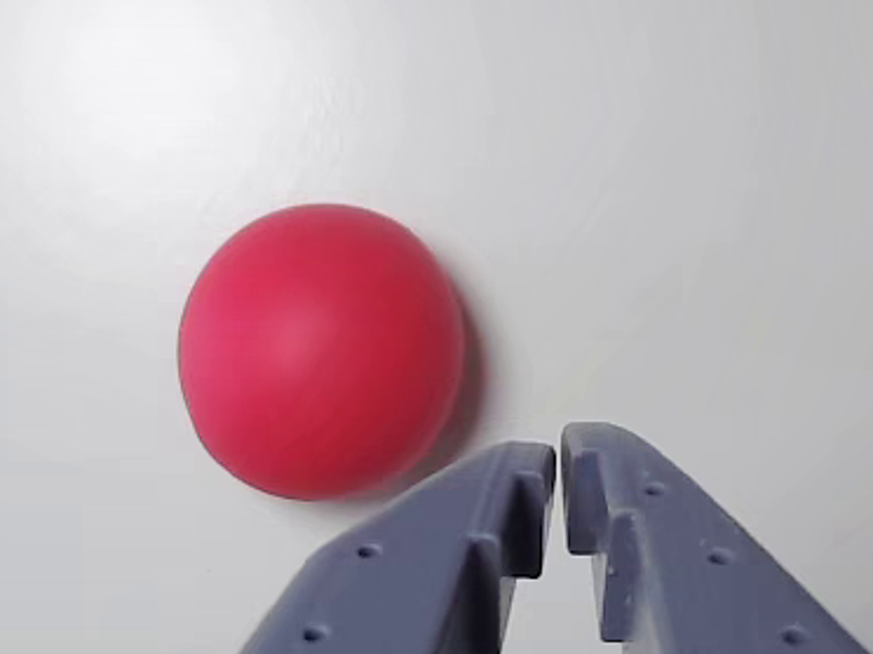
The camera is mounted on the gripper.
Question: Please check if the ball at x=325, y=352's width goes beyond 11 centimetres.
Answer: no

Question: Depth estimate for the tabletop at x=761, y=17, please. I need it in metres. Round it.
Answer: 0.31 metres

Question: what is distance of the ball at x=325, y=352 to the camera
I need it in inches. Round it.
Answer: 9 inches

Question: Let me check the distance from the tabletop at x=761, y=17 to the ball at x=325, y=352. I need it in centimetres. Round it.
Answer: 14 centimetres

